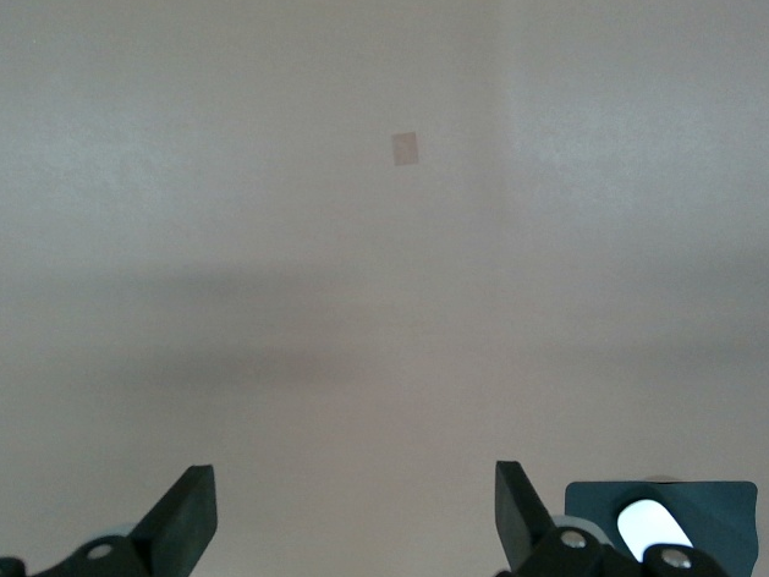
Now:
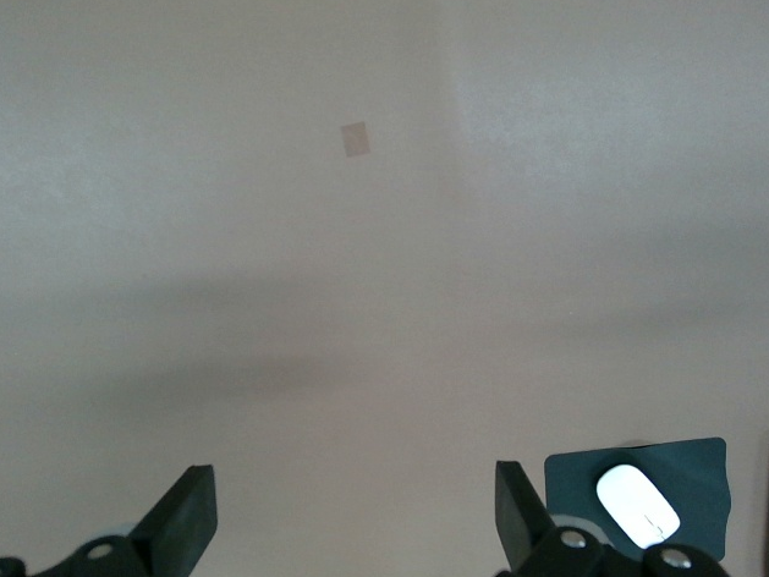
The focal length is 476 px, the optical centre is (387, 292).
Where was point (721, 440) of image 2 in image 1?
[753, 485]
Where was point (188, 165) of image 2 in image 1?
[239, 161]
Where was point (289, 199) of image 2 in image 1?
[333, 203]
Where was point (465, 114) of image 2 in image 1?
[516, 132]
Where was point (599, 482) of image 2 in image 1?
[621, 515]
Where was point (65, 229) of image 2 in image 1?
[114, 214]
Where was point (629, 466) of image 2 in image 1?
[652, 501]
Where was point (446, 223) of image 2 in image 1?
[488, 239]
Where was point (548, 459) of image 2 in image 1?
[569, 485]
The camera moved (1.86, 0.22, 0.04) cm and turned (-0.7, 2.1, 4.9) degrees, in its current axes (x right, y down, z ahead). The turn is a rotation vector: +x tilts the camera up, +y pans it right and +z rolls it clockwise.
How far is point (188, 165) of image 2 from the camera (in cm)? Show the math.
In image 1: (239, 161)
Lens distortion: small
With the camera's turn undone = (239, 161) rotated by (0.7, -2.1, -4.9) degrees = (208, 167)
Shift in x = 208 - 188 = 20 px
Pixels from centre = 208 - 387 = -179 px
Depth = (focal length * move right - pixels from centre * move ahead) / shift = (476 * 1.86 - (-179) * 0.04) / 20 = (885.36 - (-7.16)) / 20 = 892.52 / 20 = 44.6 cm
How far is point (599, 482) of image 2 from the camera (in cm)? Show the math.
In image 1: (621, 515)
Lens distortion: small
With the camera's turn undone = (621, 515) rotated by (0.7, -2.1, -4.9) degrees = (616, 485)
Shift in x = 616 - 599 = 17 px
Pixels from centre = 616 - 387 = 229 px
Depth = (focal length * move right - pixels from centre * move ahead) / shift = (476 * 1.86 - 229 * 0.04) / 17 = (885.36 - 9.16) / 17 = 876.2 / 17 = 51.5 cm
